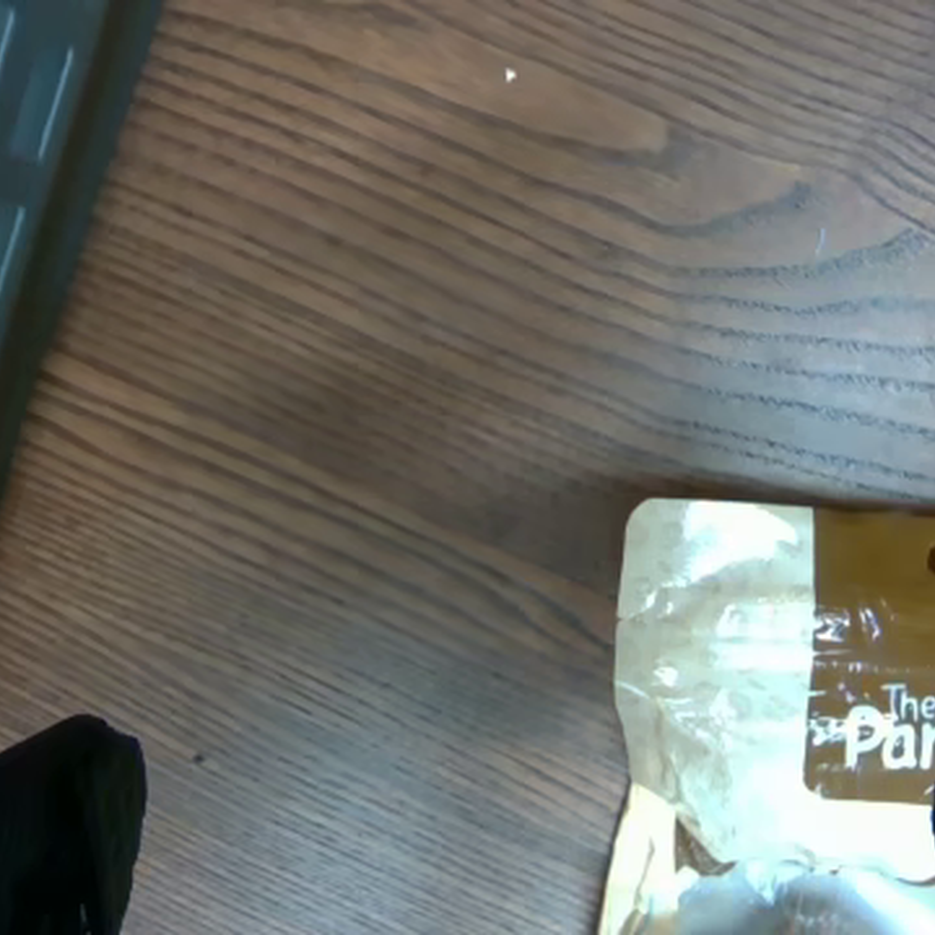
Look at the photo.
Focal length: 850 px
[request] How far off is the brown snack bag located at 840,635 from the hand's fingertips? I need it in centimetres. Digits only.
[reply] 11.7
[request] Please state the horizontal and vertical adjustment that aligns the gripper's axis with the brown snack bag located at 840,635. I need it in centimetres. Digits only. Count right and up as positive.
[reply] 7.1, -4.4
